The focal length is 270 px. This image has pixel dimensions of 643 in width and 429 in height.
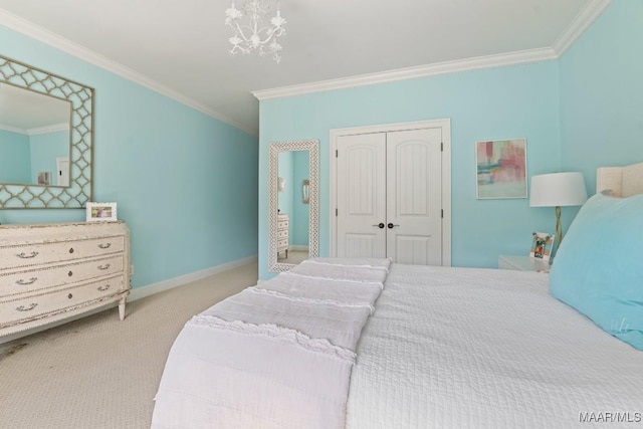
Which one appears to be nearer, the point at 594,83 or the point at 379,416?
the point at 379,416

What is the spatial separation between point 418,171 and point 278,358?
2.83 meters

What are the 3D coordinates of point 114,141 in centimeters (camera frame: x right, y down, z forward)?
(-229, -81, 303)

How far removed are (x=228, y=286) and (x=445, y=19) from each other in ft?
12.6

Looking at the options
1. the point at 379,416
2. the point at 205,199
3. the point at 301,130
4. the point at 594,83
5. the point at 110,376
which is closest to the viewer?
the point at 379,416

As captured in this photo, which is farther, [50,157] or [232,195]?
[232,195]

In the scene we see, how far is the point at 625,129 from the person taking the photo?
72.4 inches

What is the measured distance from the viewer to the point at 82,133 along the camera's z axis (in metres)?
2.73

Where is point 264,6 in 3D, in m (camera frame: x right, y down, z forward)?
(-0.42, -1.53, 2.01)

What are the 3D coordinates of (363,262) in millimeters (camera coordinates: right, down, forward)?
(291, 337, 1914)

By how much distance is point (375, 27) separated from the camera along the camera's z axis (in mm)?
2387

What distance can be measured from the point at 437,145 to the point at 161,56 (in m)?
3.11

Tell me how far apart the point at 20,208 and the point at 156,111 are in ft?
5.92

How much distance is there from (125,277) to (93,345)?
631mm

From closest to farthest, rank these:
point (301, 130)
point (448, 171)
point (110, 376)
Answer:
1. point (110, 376)
2. point (448, 171)
3. point (301, 130)

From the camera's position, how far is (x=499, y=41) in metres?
2.60

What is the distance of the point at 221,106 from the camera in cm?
425

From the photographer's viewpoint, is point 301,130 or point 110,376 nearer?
point 110,376

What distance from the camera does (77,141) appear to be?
2695mm

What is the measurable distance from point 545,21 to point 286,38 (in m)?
2.22

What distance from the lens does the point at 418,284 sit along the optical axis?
4.89 feet

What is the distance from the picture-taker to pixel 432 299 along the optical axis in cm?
125

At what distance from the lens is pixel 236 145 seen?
505 centimetres
